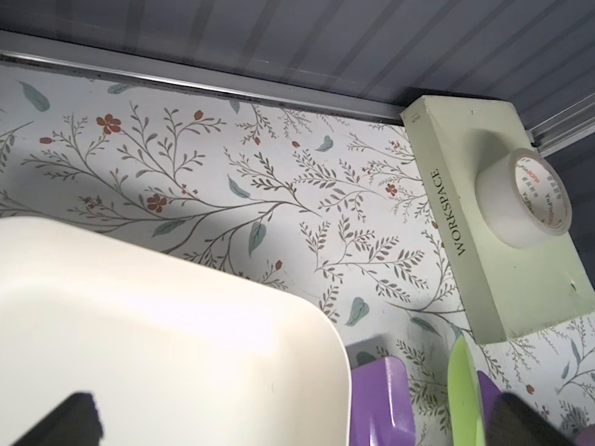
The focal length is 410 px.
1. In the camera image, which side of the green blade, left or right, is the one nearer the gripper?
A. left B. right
A
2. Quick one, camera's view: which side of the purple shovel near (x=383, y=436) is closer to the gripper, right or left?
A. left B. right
A
